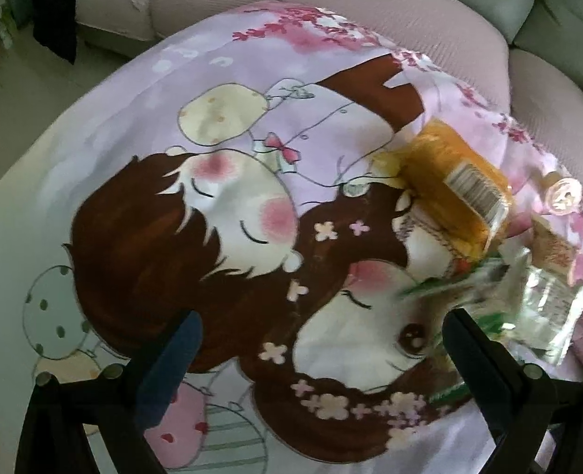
**How far back from the lens is pixel (x=162, y=408)?**
7.2 centimetres

**i need the depth for pixel (x=396, y=461)**
12.2 centimetres

**Determine the distance from pixel (x=371, y=225) to pixel (x=346, y=251).**
2.5 centimetres

**In this picture, how far from the camera is pixel (x=257, y=211)?**
17.1 centimetres

**What is the depth value of pixel (x=325, y=187)?**
17.9 centimetres

**Depth estimate for pixel (x=330, y=218), please.**
17.4 centimetres

